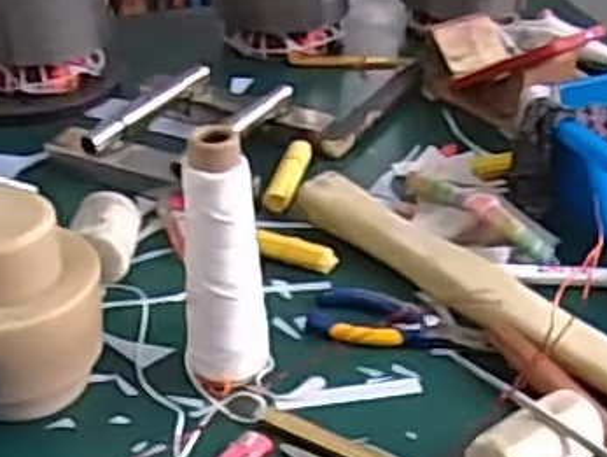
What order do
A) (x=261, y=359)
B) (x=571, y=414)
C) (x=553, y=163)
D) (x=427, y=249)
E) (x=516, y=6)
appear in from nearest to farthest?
(x=571, y=414) → (x=261, y=359) → (x=427, y=249) → (x=553, y=163) → (x=516, y=6)

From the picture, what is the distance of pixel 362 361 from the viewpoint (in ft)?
2.25

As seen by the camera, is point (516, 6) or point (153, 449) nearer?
point (153, 449)

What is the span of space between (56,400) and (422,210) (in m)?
0.35

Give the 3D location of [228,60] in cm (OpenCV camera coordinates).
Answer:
(-8.5, -19.2, 120.0)

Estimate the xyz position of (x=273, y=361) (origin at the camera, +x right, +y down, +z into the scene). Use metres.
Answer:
(-0.020, 0.092, 0.687)

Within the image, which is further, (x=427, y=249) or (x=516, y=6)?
(x=516, y=6)

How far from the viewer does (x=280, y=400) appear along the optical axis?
653mm

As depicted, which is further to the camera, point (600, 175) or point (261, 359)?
point (600, 175)

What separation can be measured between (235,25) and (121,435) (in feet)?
2.08

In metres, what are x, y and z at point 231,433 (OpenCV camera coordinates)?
(-0.045, 0.128, 0.622)

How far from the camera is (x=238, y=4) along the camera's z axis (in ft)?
3.75

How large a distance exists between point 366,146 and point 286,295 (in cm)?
29.4

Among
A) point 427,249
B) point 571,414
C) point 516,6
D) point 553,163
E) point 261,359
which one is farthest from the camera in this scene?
point 516,6

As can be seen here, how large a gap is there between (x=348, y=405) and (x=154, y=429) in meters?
0.12

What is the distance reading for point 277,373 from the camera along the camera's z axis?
67.8 centimetres

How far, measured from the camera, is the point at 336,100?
46.54 inches

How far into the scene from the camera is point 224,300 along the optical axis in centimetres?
63.8

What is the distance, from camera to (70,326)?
60.8cm

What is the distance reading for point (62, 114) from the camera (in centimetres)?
104.5

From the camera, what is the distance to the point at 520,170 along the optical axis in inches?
34.84

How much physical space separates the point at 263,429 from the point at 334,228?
8.83 inches

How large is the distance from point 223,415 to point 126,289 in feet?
0.57
